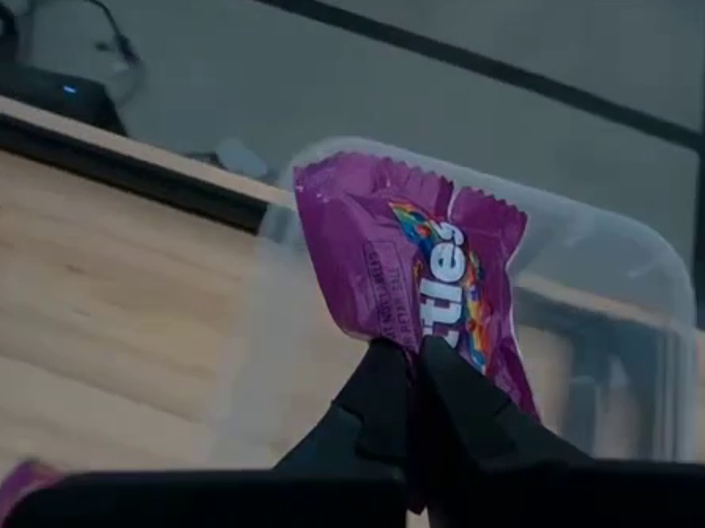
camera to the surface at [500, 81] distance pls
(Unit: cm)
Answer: 152.9 cm
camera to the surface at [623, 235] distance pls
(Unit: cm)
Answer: 23.5 cm
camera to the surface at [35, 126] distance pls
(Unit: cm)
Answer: 35.7 cm
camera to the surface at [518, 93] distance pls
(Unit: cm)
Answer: 152.3 cm
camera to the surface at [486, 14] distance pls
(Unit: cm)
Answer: 161.8 cm
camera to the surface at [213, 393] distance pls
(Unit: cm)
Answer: 32.7 cm
